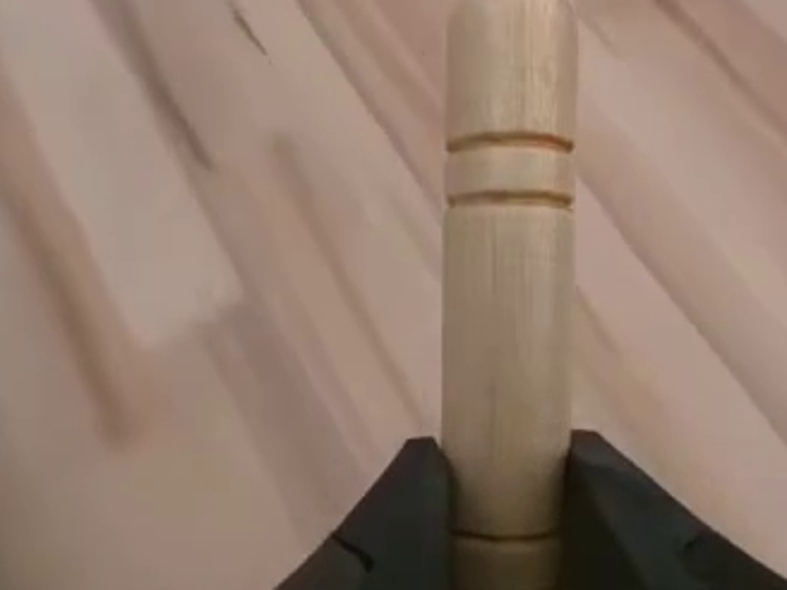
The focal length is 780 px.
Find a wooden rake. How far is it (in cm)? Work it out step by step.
Pixel: (509, 262)
Endpoints: (443, 374), (570, 376)
Size in the image = sqrt((570 - 443)^2 + (376 - 374)^2) = 127 px
Physical size: about 1.7 cm
Distance from the camera = focal length * physical size / size in the image = 780 * 1.7 / 127 = 10.4 cm
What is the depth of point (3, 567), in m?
0.249
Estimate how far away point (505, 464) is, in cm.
9.9
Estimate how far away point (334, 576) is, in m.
0.065
